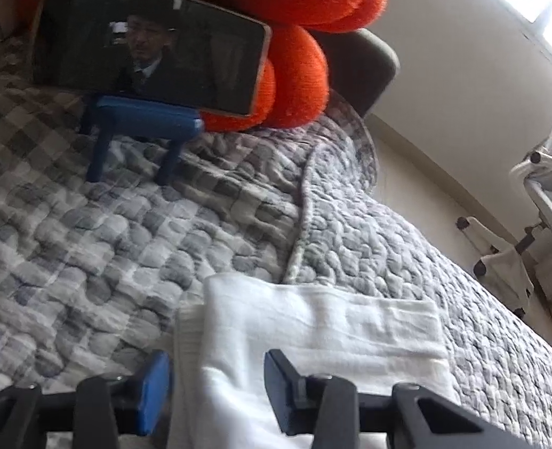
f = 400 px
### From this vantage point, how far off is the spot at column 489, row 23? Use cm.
163.6 cm from the camera.

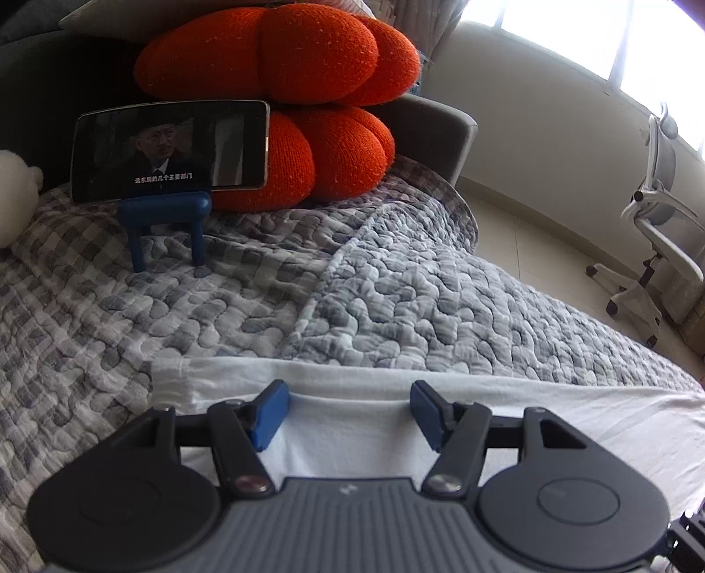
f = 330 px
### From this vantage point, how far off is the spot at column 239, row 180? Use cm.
23.1 cm from the camera.

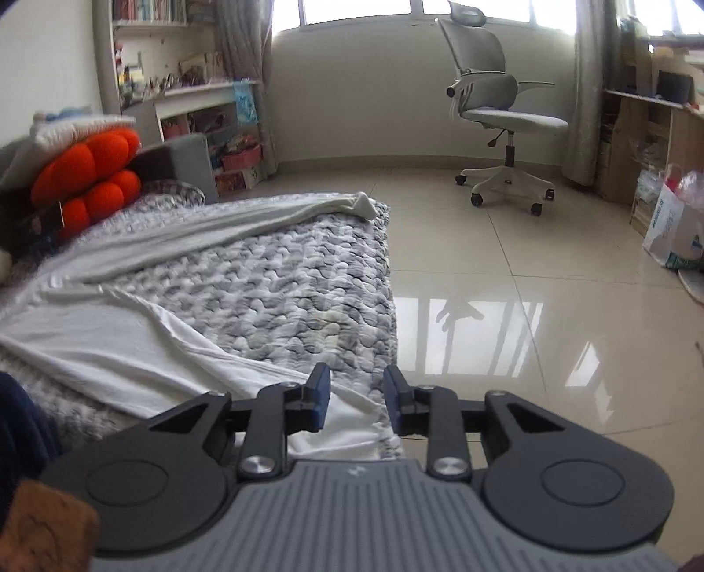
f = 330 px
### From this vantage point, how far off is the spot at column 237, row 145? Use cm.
187.1 cm from the camera.

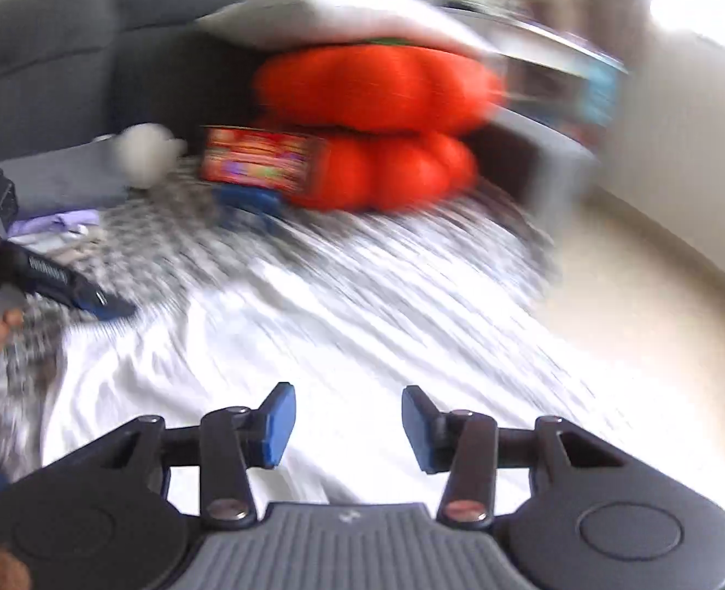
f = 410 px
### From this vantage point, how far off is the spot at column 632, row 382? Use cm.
91.7 cm from the camera.

